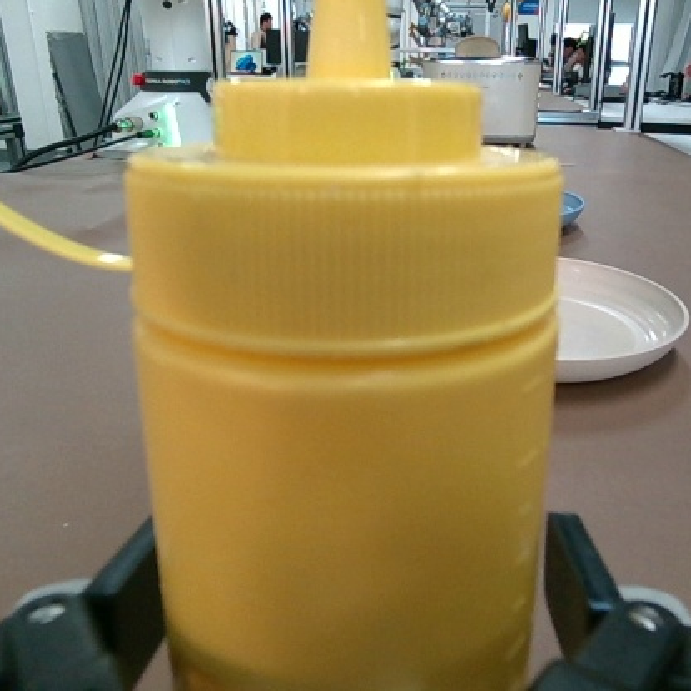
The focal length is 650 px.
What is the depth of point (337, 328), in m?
0.083
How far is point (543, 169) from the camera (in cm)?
9.3
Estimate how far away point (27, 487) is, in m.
0.279
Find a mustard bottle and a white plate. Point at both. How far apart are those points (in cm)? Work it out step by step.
Mustard bottle: at (347, 262), depth: about 8.1 cm
White plate: at (620, 320), depth: about 45.0 cm
Difference in the image plane: about 15.3 cm
Depth difference = 45.0 - 8.1 = 36.9 cm
Total distance = sqrt(difference in the image plane^2 + depth difference^2) = sqrt(15.3^2 + 36.9^2) = 39.9 cm
